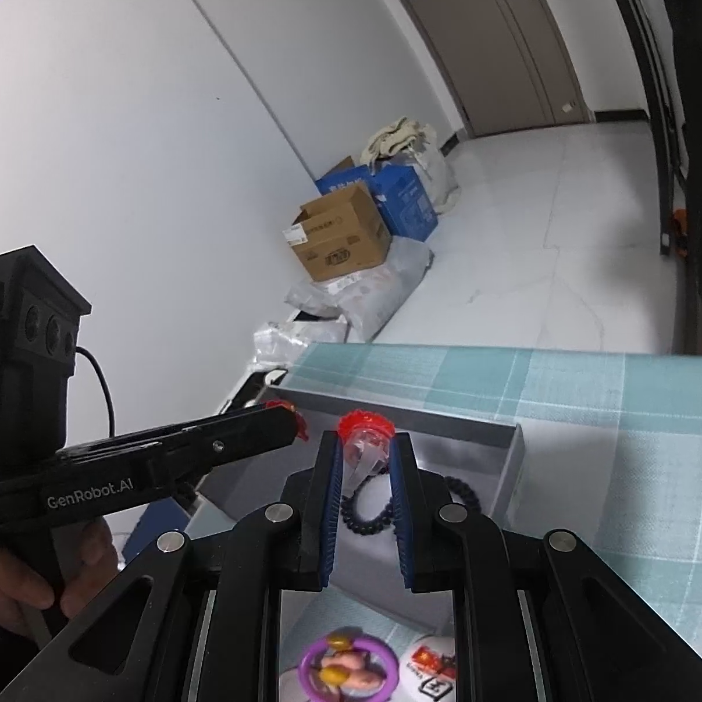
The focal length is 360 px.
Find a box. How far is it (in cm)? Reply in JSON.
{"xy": [339, 233], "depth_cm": 102.1}
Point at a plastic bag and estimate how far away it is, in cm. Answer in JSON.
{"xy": [369, 296], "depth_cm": 101.7}
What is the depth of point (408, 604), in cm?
15.9
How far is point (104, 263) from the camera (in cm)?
72.7
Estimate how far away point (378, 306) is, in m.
1.025
